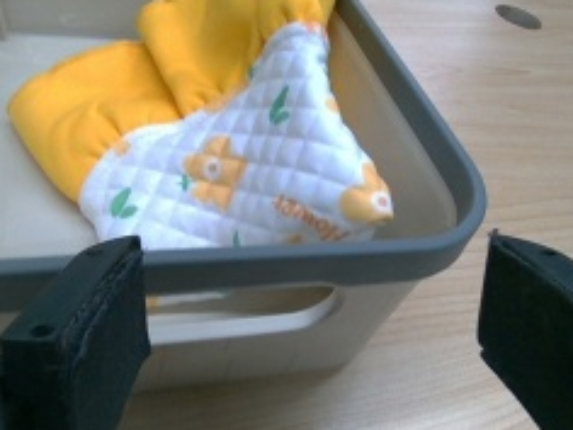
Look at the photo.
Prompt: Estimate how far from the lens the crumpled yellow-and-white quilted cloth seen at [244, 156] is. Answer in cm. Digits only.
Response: 21.3

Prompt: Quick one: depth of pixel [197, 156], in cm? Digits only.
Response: 22.1

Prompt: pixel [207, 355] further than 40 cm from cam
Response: No.

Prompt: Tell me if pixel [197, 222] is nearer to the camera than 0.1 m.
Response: No.

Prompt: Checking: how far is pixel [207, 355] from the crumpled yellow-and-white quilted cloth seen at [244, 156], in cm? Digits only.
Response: 8.2

